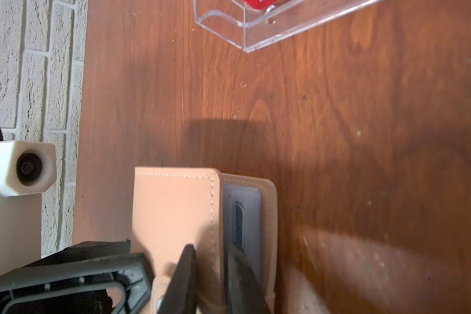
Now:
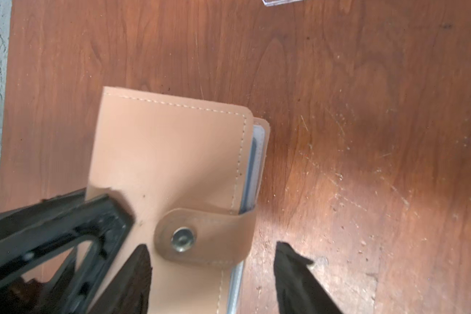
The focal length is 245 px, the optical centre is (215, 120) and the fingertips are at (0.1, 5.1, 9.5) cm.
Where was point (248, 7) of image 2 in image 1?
[228, 57]
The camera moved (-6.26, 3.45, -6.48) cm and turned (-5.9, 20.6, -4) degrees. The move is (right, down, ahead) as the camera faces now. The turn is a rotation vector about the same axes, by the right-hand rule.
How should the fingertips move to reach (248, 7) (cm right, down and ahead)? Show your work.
Same point in image 1: (228, 57)
Lens distortion: small
Without the rotation = (228, 57) rotated by (5.9, -20.6, 4) degrees = (142, 23)
Parallax in x = 142 − 248 = -106 px
Pixels from centre = 142 − 215 = -73 px
Depth = (focal length × move right − pixels from centre × move ahead) / parallax = (245 × (-6.26) − (-73) × (-6.48)) / (-106) = (-1533.7 − 473.04) / (-106) = -2006.74 / (-106) = 18.9 cm
Right of the camera ≈ 2.6 cm
Down from the camera ≈ -8.1 cm
From the fingertips = (right, down, depth) − fingertips = (2.6, -8.1, 18.9) − (0.1, 5.1, 9.5) = (2.5, -13.2, 9.4) cm
Between the fingers? no
